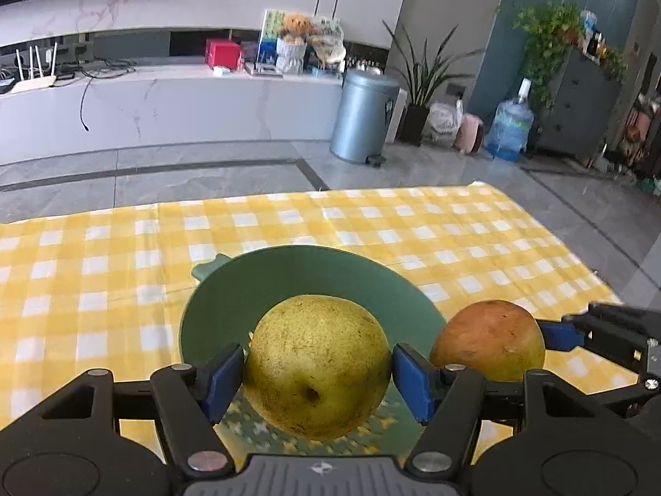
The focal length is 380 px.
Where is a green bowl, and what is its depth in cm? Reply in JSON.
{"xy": [238, 290], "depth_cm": 29.9}
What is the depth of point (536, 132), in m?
2.381
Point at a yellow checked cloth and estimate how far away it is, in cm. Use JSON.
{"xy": [13, 309], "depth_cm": 28.6}
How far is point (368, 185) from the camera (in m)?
1.550
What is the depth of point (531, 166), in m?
2.408
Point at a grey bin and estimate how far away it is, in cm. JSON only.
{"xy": [369, 96], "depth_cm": 150.0}
